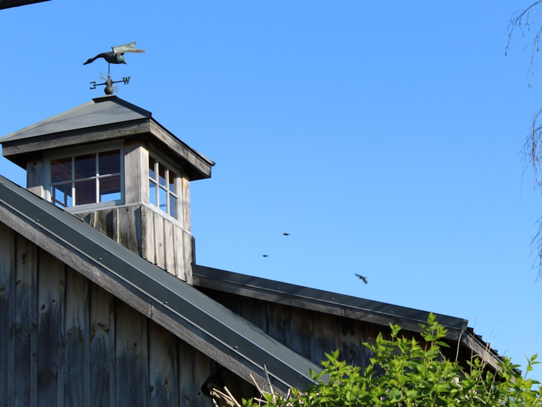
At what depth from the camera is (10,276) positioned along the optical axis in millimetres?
16592

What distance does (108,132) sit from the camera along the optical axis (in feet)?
72.2

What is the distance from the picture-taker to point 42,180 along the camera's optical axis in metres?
22.6

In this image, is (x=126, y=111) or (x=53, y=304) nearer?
(x=53, y=304)

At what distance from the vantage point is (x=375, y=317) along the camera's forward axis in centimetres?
1907

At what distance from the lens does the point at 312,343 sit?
66.0 feet

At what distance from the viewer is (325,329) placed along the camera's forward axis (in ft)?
65.8

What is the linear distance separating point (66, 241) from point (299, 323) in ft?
18.3

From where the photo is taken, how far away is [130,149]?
22159mm

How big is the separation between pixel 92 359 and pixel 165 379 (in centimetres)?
89

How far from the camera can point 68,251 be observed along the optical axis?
15.4 m

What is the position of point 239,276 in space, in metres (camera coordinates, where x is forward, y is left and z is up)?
(20.92, 0.40, -0.93)

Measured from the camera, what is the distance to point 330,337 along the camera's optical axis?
19943 mm

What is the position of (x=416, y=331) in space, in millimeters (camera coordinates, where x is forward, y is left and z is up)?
(18731, -1652, -1458)

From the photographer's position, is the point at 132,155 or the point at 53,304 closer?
the point at 53,304

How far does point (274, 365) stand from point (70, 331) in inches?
128

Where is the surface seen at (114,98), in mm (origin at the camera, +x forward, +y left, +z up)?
(25140, 2398, 1605)

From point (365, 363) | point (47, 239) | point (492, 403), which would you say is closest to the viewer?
point (492, 403)

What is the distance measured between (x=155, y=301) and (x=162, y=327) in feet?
2.66

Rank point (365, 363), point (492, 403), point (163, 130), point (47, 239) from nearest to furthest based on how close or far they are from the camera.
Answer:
point (492, 403)
point (47, 239)
point (365, 363)
point (163, 130)

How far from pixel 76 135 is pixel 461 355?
605cm

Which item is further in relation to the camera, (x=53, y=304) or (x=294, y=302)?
(x=294, y=302)

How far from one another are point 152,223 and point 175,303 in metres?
7.26
